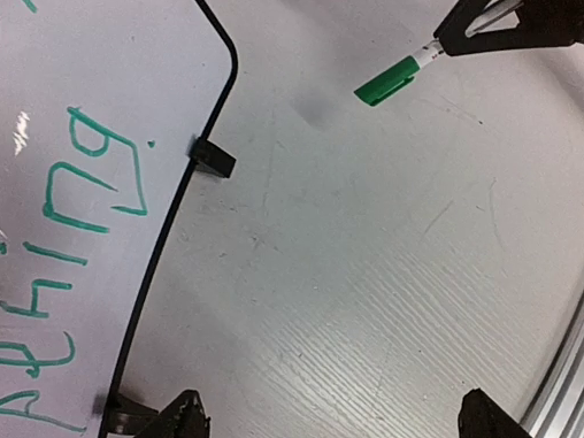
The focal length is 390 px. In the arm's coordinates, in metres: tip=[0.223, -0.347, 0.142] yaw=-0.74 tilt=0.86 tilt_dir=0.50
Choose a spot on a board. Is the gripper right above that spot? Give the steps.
Board: at (108, 62)
Going straight down, the gripper lands at: (257, 373)
Offset right in the picture: about -0.095 m
Offset up in the picture: about 0.132 m
Picture right, in the arm's axes = (cos(yaw), sin(yaw)) = (cos(-0.74), sin(-0.74)) = (0.738, -0.674)
Picture up, in the arm's axes = (-sin(yaw), cos(yaw)) = (0.674, 0.738)
Move = offset right * picture right + offset up * picture up = -0.095 * (0.738, -0.674) + 0.132 * (0.674, 0.738) = (0.019, 0.161) m
Target = tip + move = (0.223, -0.347) + (0.019, 0.161) = (0.242, -0.186) m
Length of the move = sqrt(0.019^2 + 0.161^2) = 0.162 m
Lined up (within 0.02 m)? 0.162 >= 0.02, so no
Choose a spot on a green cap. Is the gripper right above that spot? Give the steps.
Green cap: at (378, 89)
Going straight down, the gripper lands at: (257, 373)
Offset right in the picture: about 0.050 m
Offset up in the picture: about 0.161 m
Picture right, in the arm's axes = (cos(yaw), sin(yaw)) = (cos(-0.74), sin(-0.74)) = (0.738, -0.674)
Picture up, in the arm's axes = (-sin(yaw), cos(yaw)) = (0.674, 0.738)
Move = offset right * picture right + offset up * picture up = 0.050 * (0.738, -0.674) + 0.161 * (0.674, 0.738) = (0.145, 0.085) m
Target = tip + move = (0.223, -0.347) + (0.145, 0.085) = (0.368, -0.262) m
Length of the move = sqrt(0.145^2 + 0.085^2) = 0.168 m
Lined up (within 0.02 m)? 0.168 >= 0.02, so no
